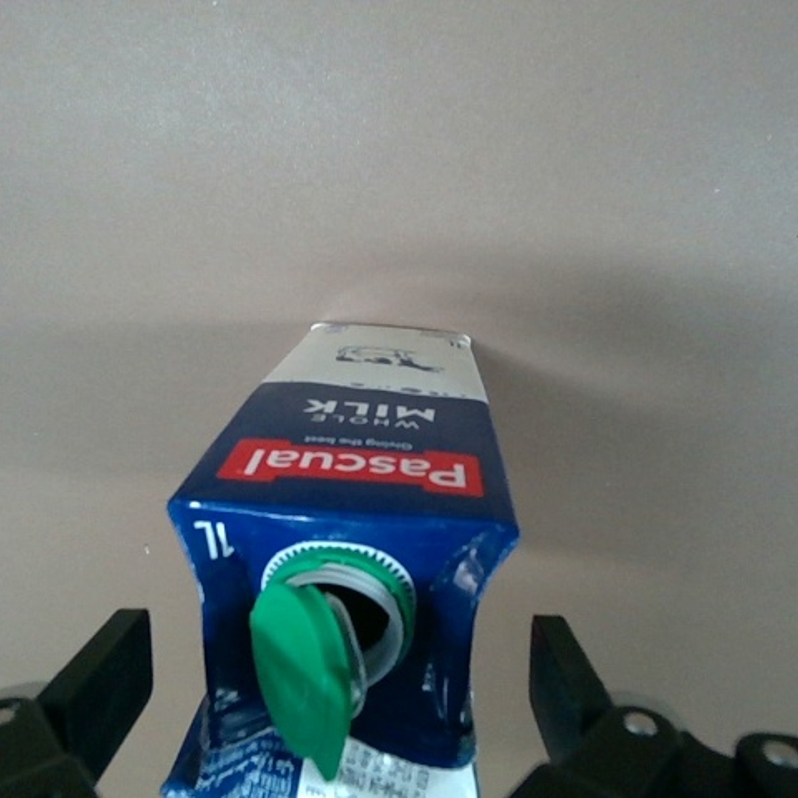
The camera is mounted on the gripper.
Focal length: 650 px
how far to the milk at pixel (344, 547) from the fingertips About 55mm
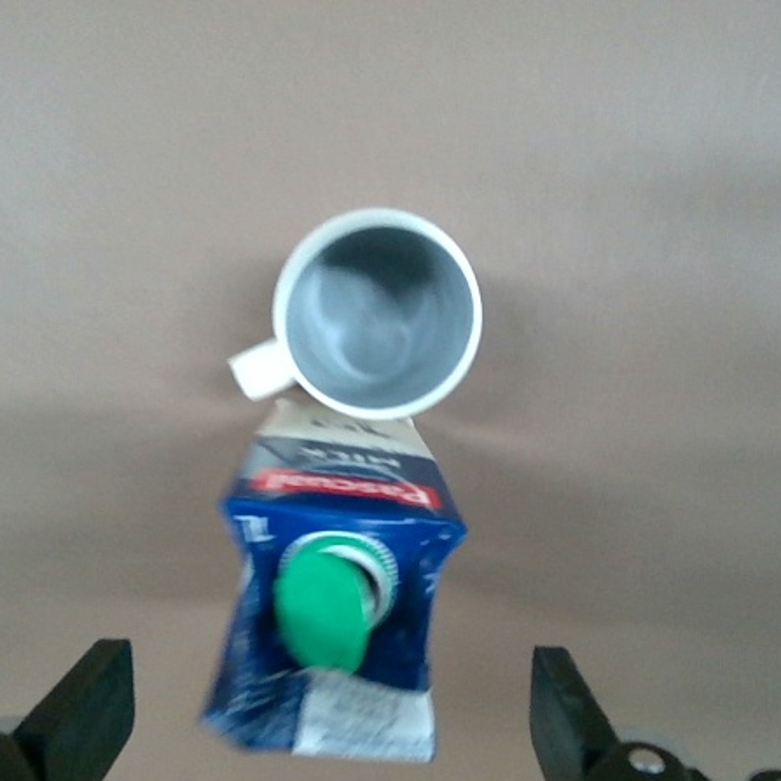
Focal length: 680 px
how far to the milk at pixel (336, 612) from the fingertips About 22mm
